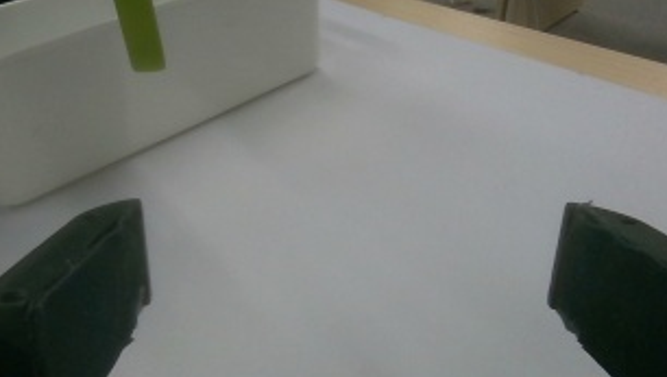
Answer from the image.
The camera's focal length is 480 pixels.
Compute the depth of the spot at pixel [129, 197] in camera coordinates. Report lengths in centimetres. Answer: Depth: 28.9 cm.
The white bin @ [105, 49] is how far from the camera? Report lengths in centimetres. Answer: Depth: 26.9 cm.
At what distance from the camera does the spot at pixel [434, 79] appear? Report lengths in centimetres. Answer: Its depth is about 37.6 cm.
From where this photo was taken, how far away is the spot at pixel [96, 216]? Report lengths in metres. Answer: Its depth is about 0.081 m.
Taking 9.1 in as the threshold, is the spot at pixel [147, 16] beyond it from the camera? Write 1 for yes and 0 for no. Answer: 0
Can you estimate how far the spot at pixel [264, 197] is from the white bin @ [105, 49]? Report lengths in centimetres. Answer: I get 12.8 cm.
